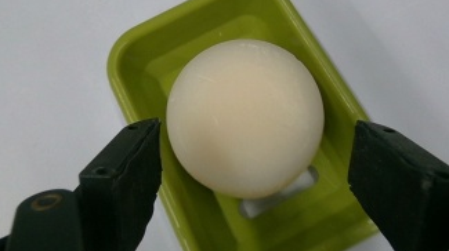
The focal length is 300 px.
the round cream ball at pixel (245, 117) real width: 6.4 centimeters
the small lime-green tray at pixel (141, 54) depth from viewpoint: 15.1 centimeters
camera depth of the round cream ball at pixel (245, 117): 11.8 centimeters
